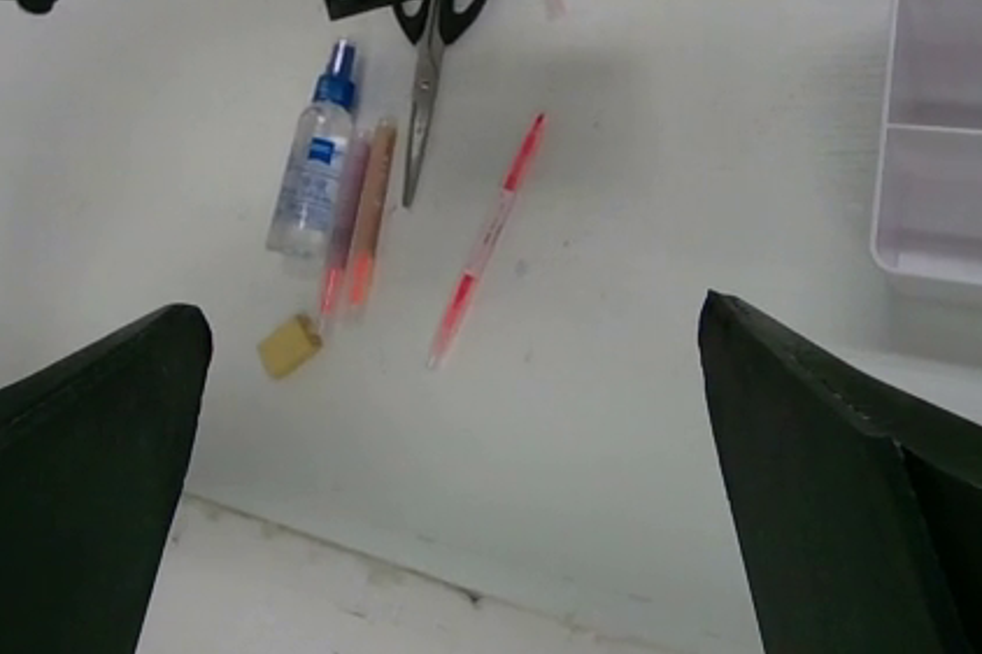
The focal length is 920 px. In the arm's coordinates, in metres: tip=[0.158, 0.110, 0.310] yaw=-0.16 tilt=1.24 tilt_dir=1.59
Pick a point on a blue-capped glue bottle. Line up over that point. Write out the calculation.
Blue-capped glue bottle: at (301, 229)
Going straight down, the gripper lands at: (785, 433)
Offset right in the picture: about -0.246 m
Offset up in the picture: about 0.121 m
Picture right, in the arm's axes = (cos(yaw), sin(yaw)) = (cos(-0.16), sin(-0.16)) = (0.987, -0.159)
Picture up, in the arm's axes = (-sin(yaw), cos(yaw)) = (0.159, 0.987)
Move = offset right * picture right + offset up * picture up = -0.246 * (0.987, -0.159) + 0.121 * (0.159, 0.987) = (-0.224, 0.159) m
Target = tip + move = (0.158, 0.110) + (-0.224, 0.159) = (-0.066, 0.269) m
Distance to move = sqrt((-0.224)^2 + 0.159^2) = 0.275 m
Already lined up (within 0.02 m)? 0.275 >= 0.02, so no
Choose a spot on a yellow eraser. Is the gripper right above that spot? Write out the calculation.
Yellow eraser: at (296, 343)
Going straight down, the gripper lands at: (785, 433)
Offset right in the picture: about -0.259 m
Offset up in the picture: about 0.060 m
Picture right, in the arm's axes = (cos(yaw), sin(yaw)) = (cos(-0.16), sin(-0.16)) = (0.987, -0.159)
Picture up, in the arm's axes = (-sin(yaw), cos(yaw)) = (0.159, 0.987)
Move = offset right * picture right + offset up * picture up = -0.259 * (0.987, -0.159) + 0.060 * (0.159, 0.987) = (-0.246, 0.100) m
Target = tip + move = (0.158, 0.110) + (-0.246, 0.100) = (-0.088, 0.210) m
Distance to move = sqrt((-0.246)^2 + 0.100^2) = 0.266 m
Lined up (within 0.02 m)? 0.266 >= 0.02, so no
